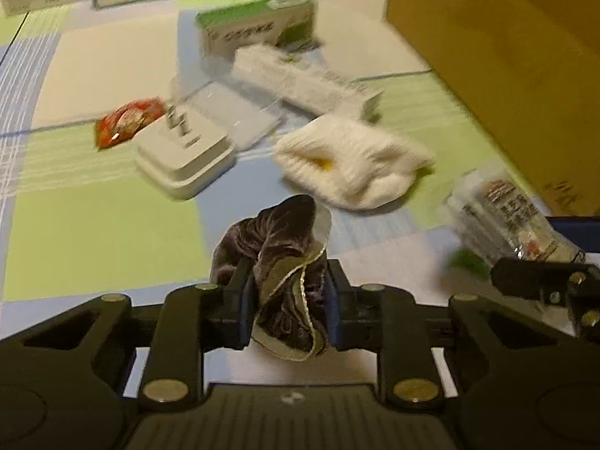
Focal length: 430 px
To bring the white cloth at <352, 164> to the small red packet, is the motion to the right or to the left in the image?
left
Would the white cloth at <352, 164> be too wide to fit between fingers spread 2.6 cm apart?
yes
